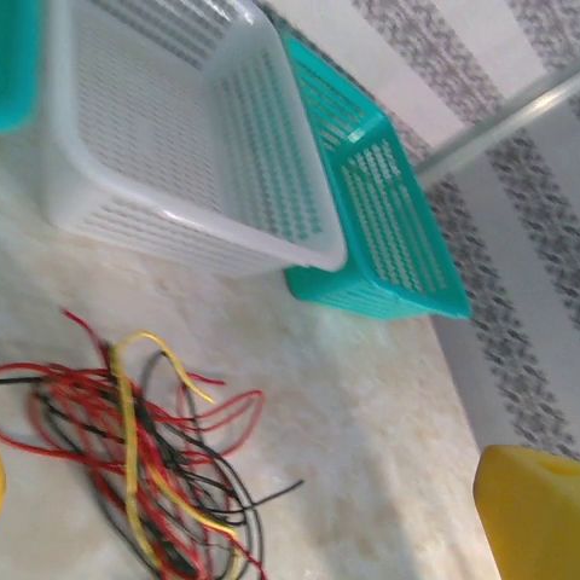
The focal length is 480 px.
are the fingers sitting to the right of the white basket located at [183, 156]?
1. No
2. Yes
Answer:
2
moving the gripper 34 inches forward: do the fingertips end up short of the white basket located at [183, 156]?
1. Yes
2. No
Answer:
2
